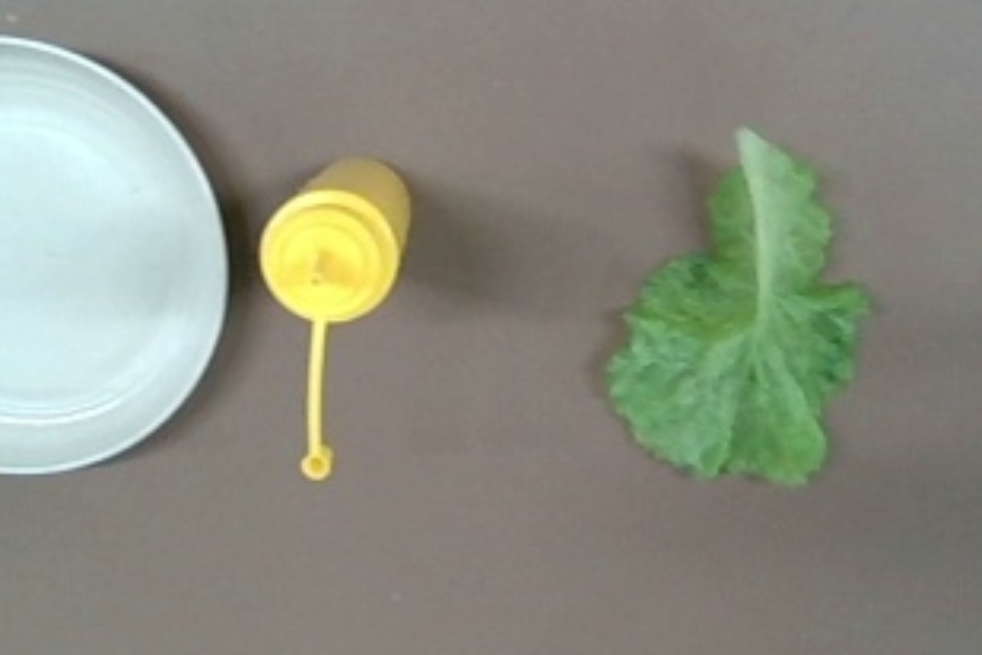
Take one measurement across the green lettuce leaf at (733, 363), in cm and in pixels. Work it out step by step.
Physical size ≈ 15.3 cm
Edges: (695, 471), (803, 165)
Size in pixels = √((803 - 695)² + (471 - 165)²) = 324 px
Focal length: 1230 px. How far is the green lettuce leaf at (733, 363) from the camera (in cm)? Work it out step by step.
Depth = focal length · physical size / size in pixels = 1230 · 15.3 / 324 = 58.1 cm
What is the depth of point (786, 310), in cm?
56.6
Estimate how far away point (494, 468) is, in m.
0.598
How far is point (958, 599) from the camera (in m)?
0.620
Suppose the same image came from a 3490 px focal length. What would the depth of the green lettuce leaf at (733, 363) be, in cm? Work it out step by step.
Depth = focal length · physical size / size in pixels = 3490 · 15.3 / 324 = 164.8 cm
